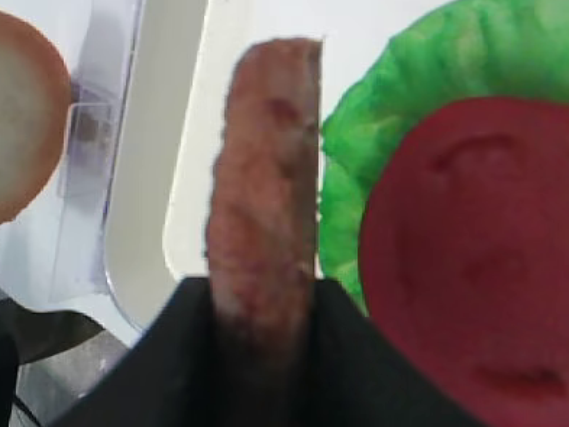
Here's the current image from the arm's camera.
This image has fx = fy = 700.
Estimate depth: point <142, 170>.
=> From the look of it, point <142, 170> is 27.7 cm from the camera.
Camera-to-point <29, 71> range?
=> Point <29, 71> lies at roughly 28.4 cm from the camera.
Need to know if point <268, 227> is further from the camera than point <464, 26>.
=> no
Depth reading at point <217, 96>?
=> From the viewpoint of this photo, point <217, 96> is 26.4 cm away.
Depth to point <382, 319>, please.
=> Seen from the camera, point <382, 319> lies at a depth of 19.6 cm.
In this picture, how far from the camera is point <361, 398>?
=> Point <361, 398> appears at a camera distance of 8.2 cm.
